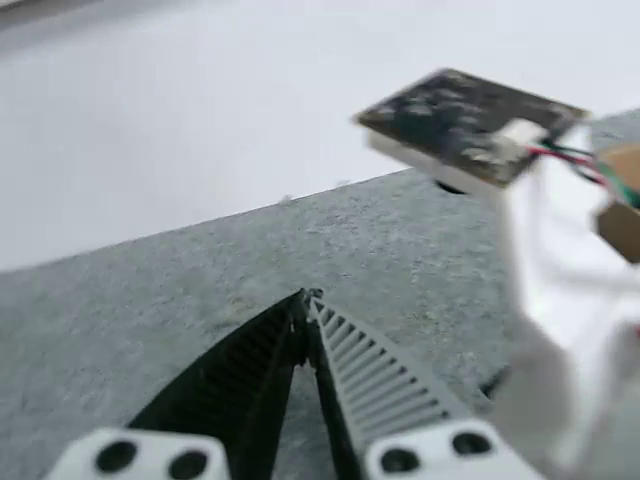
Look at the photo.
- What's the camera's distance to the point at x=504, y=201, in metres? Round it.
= 0.10
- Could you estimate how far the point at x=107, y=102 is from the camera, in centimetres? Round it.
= 42
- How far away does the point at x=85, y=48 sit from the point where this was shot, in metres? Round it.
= 0.39
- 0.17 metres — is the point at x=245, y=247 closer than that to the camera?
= no
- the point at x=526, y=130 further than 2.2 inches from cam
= yes
